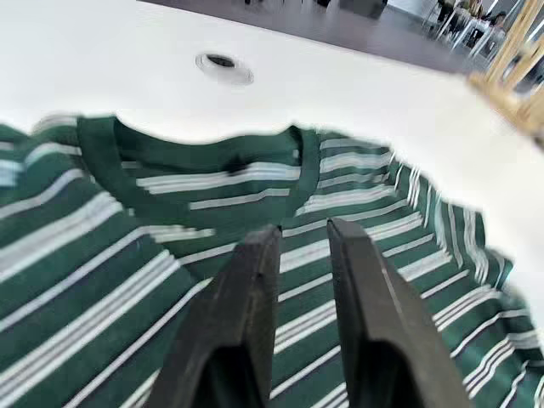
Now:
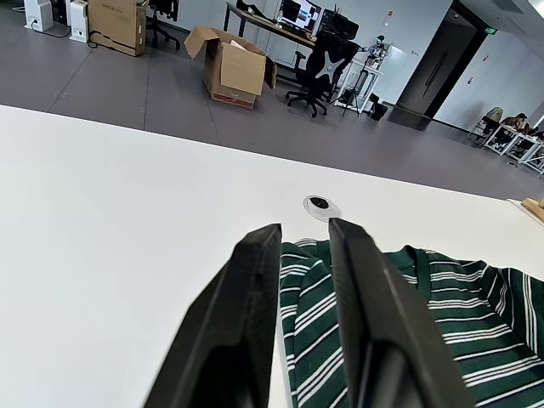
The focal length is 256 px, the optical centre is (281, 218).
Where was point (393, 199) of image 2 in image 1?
[331, 66]
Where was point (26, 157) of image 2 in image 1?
out of view
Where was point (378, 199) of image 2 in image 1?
[312, 65]
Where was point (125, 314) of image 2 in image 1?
out of view
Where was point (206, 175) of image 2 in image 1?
[53, 28]
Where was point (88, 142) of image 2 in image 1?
out of view
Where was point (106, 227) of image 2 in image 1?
out of view
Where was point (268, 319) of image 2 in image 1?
on the gripper
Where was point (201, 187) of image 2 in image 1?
[41, 43]
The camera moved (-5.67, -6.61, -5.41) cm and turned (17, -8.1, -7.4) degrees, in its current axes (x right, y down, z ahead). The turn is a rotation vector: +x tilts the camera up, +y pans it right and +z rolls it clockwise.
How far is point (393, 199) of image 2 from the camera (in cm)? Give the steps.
Same point in image 1: (331, 66)
Lens distortion: small
Corrected for the turn = (331, 66) rotated by (-17, 8.1, 7.4) degrees = (375, 161)
Disparity in y = 161 - 199 = -38 px
Pixels from centre = 161 - 218 = -57 px
Depth = (focal length * move down - pixels from centre * move ahead) / disparity = (256 * (-6.61) - (-57) * (-5.41)) / (-38) = (-1692.16 - 308.37) / (-38) = -2000.53 / (-38) = 52.6 cm
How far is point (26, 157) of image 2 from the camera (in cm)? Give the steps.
Same point in image 1: out of view, so can't triangulate
Estimated depth: about 28.6 cm
